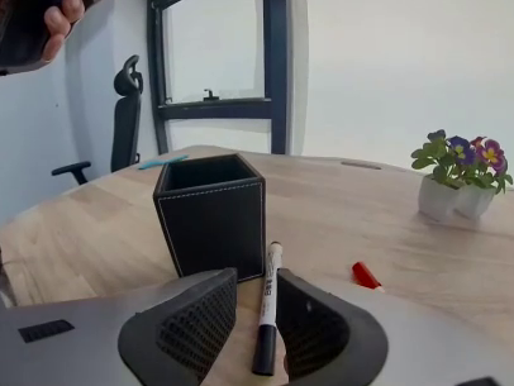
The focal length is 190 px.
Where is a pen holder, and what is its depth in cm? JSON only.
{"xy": [210, 200], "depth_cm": 14.1}
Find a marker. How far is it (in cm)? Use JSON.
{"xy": [266, 332], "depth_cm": 12.4}
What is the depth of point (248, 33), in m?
0.857
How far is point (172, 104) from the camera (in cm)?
119.9
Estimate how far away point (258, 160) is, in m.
0.590
